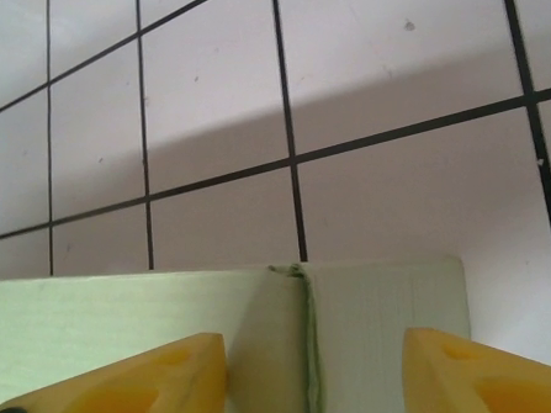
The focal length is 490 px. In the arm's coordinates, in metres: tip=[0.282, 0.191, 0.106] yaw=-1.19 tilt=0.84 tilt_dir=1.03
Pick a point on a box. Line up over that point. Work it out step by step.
Box: pixel (106, 321)
Spot straight below the gripper: (313, 357)
Offset right in the image ≈ -0.055 m
Offset up in the image ≈ 0.005 m
Image right, in the arm's axes = (cos(yaw), sin(yaw)) = (cos(-1.19), sin(-1.19)) = (0.372, -0.928)
Image up, in the arm's axes = (-sin(yaw), cos(yaw)) = (0.928, 0.372)
Move = offset right × image right + offset up × image up = -0.055 × (0.372, -0.928) + 0.005 × (0.928, 0.372) = (-0.016, 0.053) m
Goal = tip + move = (0.282, 0.191) + (-0.016, 0.053) = (0.266, 0.244) m
Length of the move = √((-0.016)² + 0.053²) = 0.055 m
Already lined up (within 0.02 m)? 0.055 ≥ 0.02, so no
